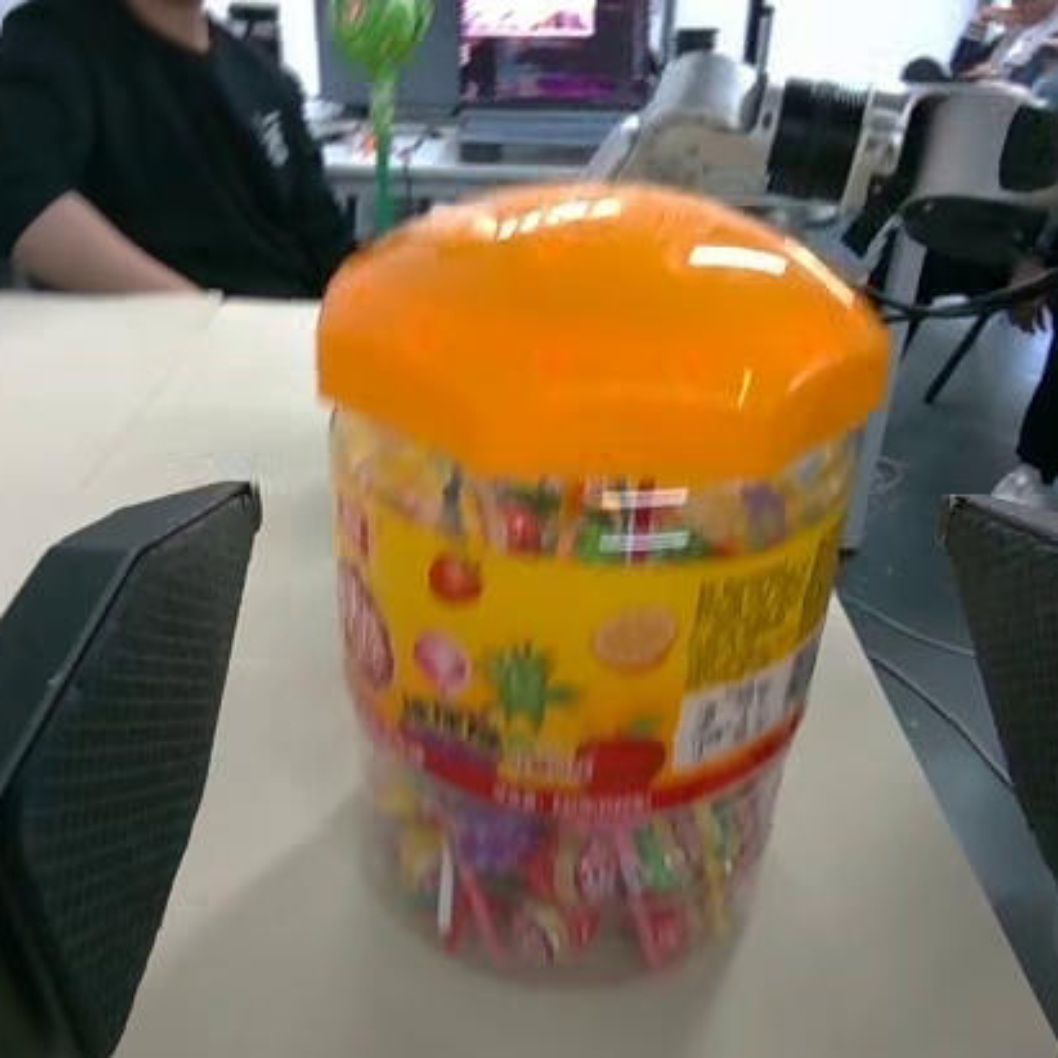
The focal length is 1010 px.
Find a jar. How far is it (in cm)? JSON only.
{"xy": [603, 389], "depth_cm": 19.1}
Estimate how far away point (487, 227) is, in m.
0.229
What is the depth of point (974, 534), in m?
0.101
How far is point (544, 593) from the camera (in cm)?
21.3
